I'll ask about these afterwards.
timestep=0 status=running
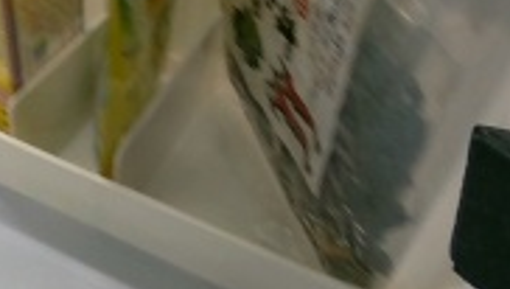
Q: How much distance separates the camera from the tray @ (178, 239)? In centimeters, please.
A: Around 25.4 cm.
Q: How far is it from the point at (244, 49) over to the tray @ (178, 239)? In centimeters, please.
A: Around 8.7 cm.
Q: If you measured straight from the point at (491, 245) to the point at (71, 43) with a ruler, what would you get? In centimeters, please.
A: Around 23.5 cm.
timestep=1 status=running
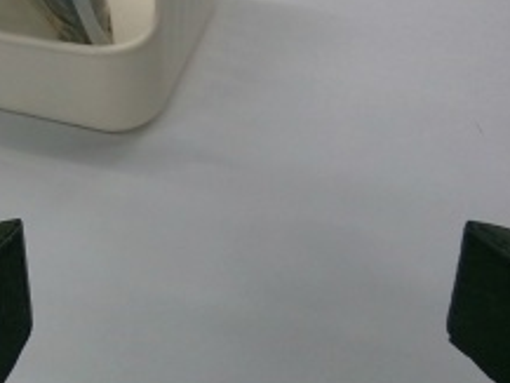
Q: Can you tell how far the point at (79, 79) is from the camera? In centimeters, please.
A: Around 18.6 cm.
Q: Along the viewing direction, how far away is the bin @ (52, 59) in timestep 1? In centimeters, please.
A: Around 18.0 cm.
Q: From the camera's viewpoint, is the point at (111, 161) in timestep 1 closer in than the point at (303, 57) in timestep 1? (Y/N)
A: Y.
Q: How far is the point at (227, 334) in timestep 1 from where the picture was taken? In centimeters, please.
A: Around 16.6 cm.
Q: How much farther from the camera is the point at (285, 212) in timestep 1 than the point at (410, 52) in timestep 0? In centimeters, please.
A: 3.0 cm.
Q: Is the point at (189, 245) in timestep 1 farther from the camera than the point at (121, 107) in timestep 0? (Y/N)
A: N.
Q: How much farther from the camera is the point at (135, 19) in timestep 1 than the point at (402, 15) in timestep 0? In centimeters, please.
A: 10.2 cm.
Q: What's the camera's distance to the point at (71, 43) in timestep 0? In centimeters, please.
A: Around 28.5 cm.
